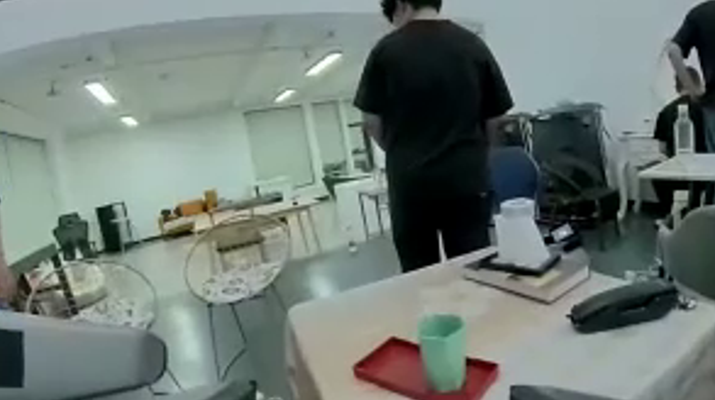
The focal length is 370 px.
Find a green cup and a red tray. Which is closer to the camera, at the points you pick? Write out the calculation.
Green cup: at (440, 362), depth ≈ 44.0 cm
Red tray: at (391, 367), depth ≈ 52.9 cm
Depths: 44.0 < 52.9
Closer: green cup
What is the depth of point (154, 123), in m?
4.904
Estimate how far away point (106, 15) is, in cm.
236.5
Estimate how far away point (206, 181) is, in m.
5.207
